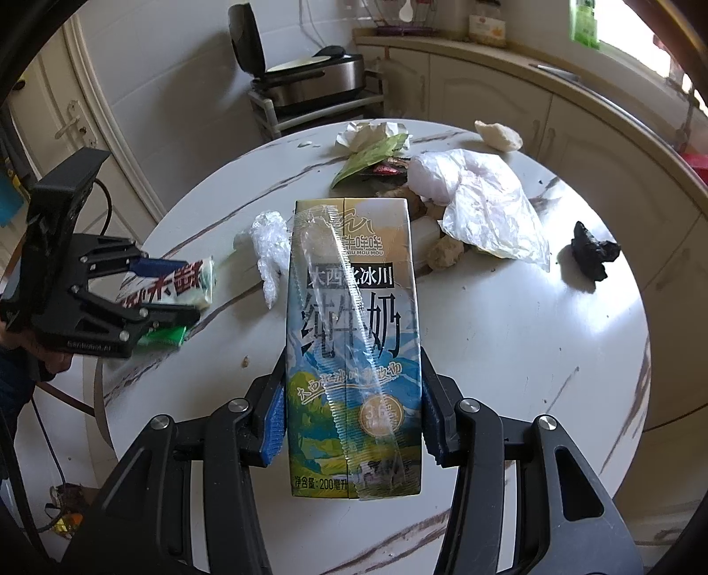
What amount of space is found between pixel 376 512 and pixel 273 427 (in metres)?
0.099

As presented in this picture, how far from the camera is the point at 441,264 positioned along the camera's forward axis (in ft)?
0.625

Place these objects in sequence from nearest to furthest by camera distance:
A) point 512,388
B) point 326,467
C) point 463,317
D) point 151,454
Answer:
1. point 151,454
2. point 326,467
3. point 512,388
4. point 463,317

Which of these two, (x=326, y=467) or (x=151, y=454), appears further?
(x=326, y=467)

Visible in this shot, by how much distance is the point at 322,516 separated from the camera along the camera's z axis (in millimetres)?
115

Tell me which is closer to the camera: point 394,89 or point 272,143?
point 272,143

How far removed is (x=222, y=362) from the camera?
6.98 inches

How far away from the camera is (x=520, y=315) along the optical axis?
0.169 meters

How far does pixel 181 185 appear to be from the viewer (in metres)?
1.007

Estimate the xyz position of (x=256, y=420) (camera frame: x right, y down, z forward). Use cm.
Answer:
(-2.8, 4.0, 7.2)

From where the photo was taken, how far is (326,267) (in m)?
0.103

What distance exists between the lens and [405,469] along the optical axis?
7.9cm

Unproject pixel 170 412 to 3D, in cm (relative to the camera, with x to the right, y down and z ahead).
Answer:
(-13.3, 9.5, 15.7)

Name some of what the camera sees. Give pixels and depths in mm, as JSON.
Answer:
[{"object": "rack", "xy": [318, 111], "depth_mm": 775}, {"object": "round white marble table", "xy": [509, 354], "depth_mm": 155}, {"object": "white plastic bag", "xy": [482, 208], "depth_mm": 156}]

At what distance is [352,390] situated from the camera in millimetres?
89

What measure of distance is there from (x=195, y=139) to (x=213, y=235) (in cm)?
99.3

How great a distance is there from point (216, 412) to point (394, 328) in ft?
0.219

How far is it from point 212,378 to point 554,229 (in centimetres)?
32.8
